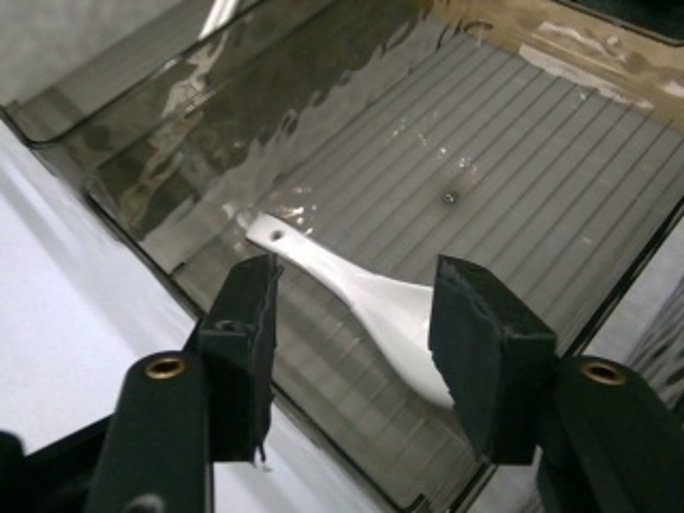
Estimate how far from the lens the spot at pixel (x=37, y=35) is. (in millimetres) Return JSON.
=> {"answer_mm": 274}
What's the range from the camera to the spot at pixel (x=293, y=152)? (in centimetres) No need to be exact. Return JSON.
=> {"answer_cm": 24}
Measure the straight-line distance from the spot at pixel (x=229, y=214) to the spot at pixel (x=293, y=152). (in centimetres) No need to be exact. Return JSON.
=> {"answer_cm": 5}
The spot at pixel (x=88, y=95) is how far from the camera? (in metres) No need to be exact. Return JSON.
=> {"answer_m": 0.29}
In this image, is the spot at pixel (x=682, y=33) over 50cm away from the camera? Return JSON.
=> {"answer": false}
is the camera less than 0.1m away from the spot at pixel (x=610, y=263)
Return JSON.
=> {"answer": false}
